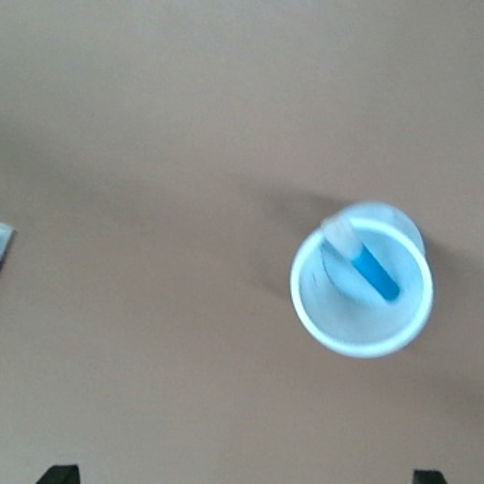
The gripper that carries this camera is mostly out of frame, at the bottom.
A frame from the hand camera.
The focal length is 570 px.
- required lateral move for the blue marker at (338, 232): Right.
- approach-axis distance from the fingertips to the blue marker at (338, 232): 0.189 m.
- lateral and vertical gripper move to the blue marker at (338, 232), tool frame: Right 0.043 m, up 0.066 m.
